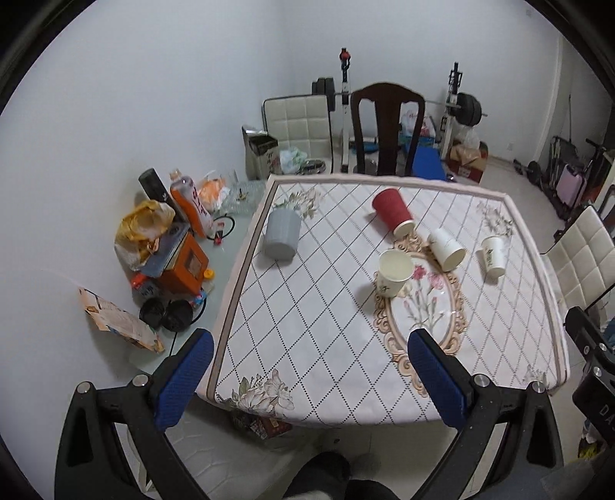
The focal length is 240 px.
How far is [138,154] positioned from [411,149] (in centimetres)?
133.6

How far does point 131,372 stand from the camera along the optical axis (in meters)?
0.457

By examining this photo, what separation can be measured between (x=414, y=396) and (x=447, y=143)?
2314 mm

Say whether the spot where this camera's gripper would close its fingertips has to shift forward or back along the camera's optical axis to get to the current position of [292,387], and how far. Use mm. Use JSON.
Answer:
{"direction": "forward", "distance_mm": 264}

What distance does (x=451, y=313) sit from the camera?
437 mm

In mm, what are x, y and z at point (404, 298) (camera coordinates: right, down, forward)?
(206, 81, 475)

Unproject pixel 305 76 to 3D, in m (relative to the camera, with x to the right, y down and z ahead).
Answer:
(-0.037, -1.731, 1.718)

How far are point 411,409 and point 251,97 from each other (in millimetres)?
1478

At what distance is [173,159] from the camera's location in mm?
614

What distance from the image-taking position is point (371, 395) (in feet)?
1.210

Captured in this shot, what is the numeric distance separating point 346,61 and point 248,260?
6.197 feet

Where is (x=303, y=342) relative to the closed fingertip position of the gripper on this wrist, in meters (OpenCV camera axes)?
(-0.011, 0.125, 0.315)

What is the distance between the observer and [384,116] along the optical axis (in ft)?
3.450

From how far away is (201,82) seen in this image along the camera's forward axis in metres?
0.638

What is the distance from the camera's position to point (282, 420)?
375 mm

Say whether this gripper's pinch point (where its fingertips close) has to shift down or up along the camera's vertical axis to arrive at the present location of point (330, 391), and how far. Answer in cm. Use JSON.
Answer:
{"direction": "down", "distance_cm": 20.3}

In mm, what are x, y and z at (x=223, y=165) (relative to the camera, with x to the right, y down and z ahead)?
(-377, -419, 924)

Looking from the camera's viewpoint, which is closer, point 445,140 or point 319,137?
point 319,137

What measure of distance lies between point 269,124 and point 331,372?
1.403 meters

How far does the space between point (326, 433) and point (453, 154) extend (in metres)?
2.374

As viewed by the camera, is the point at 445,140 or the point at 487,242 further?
the point at 445,140

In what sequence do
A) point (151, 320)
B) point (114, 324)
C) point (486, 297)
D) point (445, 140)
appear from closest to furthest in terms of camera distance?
point (114, 324) < point (486, 297) < point (151, 320) < point (445, 140)

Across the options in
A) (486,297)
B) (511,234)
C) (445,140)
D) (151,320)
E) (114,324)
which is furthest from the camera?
(445,140)

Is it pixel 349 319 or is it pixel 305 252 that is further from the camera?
pixel 305 252

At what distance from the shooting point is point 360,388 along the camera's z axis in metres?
0.379

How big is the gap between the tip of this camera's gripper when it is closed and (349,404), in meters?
0.330

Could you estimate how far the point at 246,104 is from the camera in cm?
102.5
